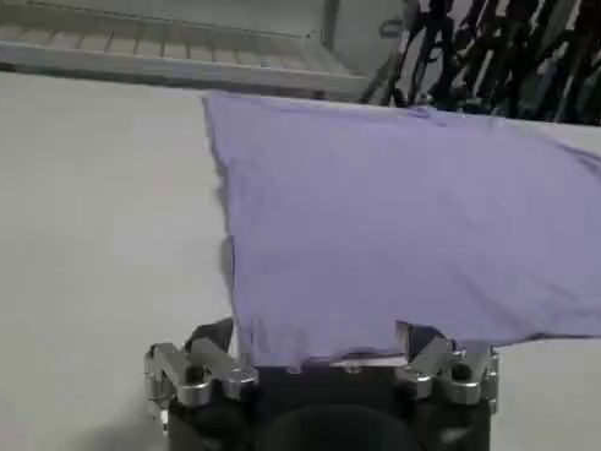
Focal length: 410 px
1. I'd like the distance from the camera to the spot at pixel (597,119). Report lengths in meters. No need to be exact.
1.31 meters
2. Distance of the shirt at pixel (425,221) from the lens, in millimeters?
381 millimeters
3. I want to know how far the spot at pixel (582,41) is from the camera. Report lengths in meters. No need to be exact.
1.28 meters
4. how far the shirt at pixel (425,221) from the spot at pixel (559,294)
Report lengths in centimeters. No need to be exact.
12 centimeters
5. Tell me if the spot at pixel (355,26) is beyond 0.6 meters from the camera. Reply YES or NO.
YES
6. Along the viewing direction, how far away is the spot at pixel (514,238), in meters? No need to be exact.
0.38 meters
